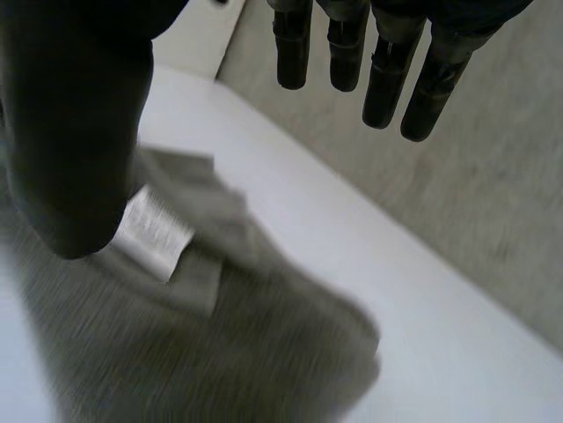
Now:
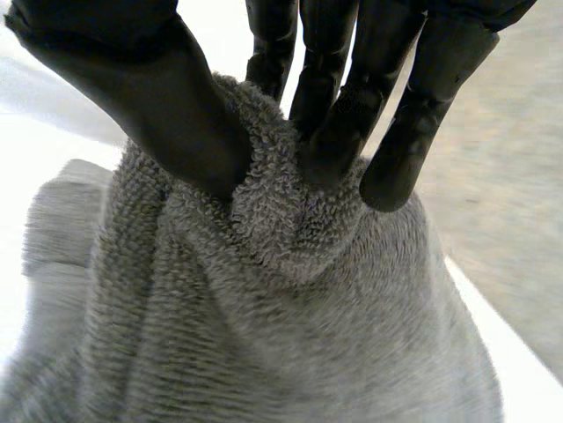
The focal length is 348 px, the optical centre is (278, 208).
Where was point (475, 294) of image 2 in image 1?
[341, 182]
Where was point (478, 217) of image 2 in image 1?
[334, 121]
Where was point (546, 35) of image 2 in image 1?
out of view
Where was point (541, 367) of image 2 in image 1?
[389, 220]
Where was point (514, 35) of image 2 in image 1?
out of view
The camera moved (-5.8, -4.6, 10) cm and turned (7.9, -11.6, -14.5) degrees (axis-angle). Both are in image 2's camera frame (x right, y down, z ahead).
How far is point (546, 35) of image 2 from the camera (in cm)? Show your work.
Match in image 1: out of view, so can't triangulate
Depth by eye ≈ 57.5 cm
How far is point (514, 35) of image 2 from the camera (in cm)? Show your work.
Match in image 1: out of view, so can't triangulate
Depth by eye ≈ 61.5 cm
